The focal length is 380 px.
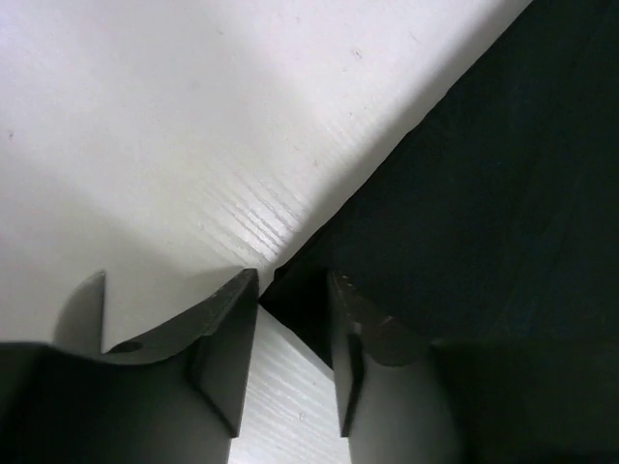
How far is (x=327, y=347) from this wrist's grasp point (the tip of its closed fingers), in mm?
36

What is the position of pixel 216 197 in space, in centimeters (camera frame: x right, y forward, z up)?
(-3.7, 14.8, 1.6)

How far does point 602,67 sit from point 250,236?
0.21 meters

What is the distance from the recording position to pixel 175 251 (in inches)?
5.60

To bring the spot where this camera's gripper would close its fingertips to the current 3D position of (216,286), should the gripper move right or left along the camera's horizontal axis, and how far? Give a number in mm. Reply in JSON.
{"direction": "left", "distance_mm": 32}

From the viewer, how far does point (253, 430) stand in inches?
6.14

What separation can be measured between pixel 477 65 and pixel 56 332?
0.21 m

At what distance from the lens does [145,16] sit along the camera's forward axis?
0.444ft

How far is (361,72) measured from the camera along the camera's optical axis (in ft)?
0.56

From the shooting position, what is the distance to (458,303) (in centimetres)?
18.7

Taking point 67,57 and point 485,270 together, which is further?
point 485,270

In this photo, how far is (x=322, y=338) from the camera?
0.16m

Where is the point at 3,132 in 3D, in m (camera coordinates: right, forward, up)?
(-0.099, 0.120, 0.034)

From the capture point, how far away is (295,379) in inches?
6.41

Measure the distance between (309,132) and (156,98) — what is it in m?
0.06

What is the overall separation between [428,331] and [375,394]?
0.414 feet

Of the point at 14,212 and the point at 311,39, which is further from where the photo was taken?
the point at 311,39

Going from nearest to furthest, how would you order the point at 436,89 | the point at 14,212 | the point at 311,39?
the point at 14,212 → the point at 311,39 → the point at 436,89

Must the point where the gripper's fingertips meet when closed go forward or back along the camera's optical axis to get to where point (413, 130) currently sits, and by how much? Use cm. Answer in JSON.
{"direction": "forward", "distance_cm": 2.8}

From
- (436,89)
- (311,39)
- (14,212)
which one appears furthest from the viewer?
(436,89)

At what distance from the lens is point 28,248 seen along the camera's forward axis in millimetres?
124

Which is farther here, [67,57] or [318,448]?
[318,448]

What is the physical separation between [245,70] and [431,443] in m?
0.14

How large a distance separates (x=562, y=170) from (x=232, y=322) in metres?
0.20

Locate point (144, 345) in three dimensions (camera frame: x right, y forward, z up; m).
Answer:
(-0.034, 0.076, -0.022)

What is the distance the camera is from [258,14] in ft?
0.50

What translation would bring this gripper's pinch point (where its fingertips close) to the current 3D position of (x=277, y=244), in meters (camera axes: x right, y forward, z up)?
(-0.009, 0.008, 0.013)
